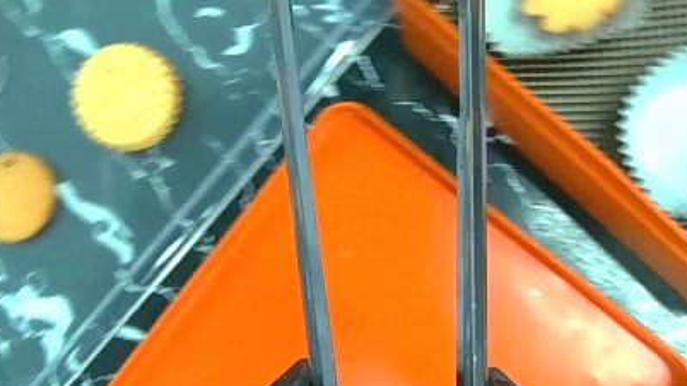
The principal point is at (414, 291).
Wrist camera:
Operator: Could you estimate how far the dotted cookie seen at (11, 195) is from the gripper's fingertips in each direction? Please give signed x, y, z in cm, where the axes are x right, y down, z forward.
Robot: (-18.5, -6.4, 15.7)
